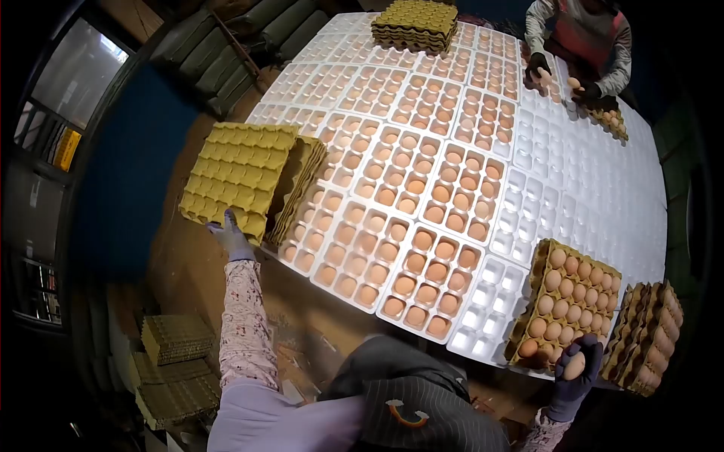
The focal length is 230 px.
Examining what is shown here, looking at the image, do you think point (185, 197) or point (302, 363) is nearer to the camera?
point (185, 197)

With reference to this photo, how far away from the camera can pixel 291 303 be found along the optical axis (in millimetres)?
1457

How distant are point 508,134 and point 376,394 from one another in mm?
708

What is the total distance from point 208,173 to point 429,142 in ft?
1.980

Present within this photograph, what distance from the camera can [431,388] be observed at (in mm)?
273

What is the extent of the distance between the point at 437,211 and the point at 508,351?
0.387 meters

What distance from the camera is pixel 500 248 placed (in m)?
0.490

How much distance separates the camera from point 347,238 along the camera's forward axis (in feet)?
1.950

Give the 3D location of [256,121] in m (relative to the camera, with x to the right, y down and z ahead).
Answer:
(-0.365, -0.387, 0.776)

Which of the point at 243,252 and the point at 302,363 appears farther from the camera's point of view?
the point at 302,363

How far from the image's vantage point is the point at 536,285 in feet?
1.241

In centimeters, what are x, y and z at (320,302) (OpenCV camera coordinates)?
(-20.0, 51.3, 142.1)

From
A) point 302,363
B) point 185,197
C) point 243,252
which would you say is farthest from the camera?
point 302,363

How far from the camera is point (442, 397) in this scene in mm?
271

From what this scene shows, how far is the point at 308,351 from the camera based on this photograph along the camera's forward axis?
1.344 meters

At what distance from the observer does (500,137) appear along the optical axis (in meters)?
0.528

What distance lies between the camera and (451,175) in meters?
0.552

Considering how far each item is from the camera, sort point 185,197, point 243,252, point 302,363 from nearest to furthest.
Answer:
1. point 243,252
2. point 185,197
3. point 302,363

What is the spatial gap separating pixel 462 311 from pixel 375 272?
0.239 metres

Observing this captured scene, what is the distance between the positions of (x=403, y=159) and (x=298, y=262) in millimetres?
401

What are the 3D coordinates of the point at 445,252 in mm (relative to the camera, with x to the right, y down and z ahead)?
(232, 74, 538)

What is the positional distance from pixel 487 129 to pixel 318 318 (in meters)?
1.385
